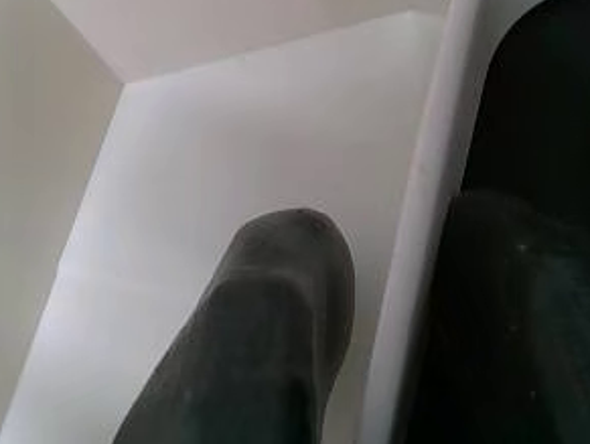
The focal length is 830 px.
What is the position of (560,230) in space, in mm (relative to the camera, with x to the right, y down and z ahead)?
(25, 1, 77)

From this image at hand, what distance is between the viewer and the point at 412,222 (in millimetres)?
78

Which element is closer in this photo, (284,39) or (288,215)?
(288,215)

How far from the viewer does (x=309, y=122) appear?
0.426 feet

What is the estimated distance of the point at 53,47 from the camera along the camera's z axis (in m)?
0.128

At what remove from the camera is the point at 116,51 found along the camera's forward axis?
0.137 m

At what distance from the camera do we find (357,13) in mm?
129

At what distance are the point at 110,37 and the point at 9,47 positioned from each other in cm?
1.8

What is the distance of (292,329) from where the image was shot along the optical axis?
6.8cm

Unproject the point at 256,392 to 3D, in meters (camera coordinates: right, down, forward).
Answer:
(-0.003, 0.013, 0.063)

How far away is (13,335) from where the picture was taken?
0.128 metres

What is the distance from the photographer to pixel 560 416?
0.201ft

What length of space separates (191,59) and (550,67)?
59 millimetres

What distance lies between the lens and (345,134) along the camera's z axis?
0.127 meters

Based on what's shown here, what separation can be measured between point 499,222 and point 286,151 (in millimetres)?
57

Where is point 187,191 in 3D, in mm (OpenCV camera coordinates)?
(-17, -5, 134)

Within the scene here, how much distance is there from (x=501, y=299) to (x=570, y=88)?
5.6 centimetres

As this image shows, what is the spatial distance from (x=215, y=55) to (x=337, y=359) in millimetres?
71

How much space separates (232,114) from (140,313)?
0.035 meters
